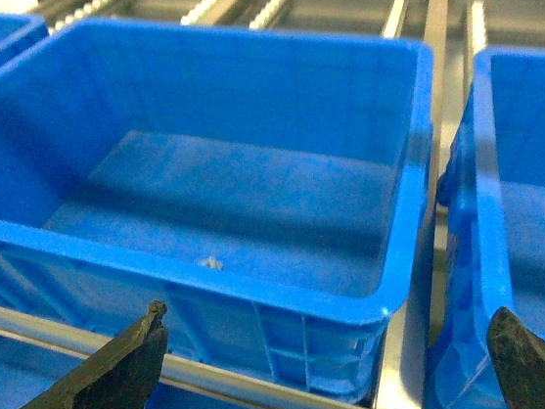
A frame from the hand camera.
What offset, measured in the gripper's frame, separates the fingertips from the metal rail at (295, 398)? Use inches. Roughly is fine. Answer: 0 inches left, 8 inches down and 5 inches forward to get there.
Relative to my fingertips, how far to the side is the blue box at (266, 288)? Use inches. Roughly is fine. Answer: About 1 inch left, I think.
Is the blue box at (266, 288) still farther away than 5 inches along the line the tool tip is pointing? Answer: No.
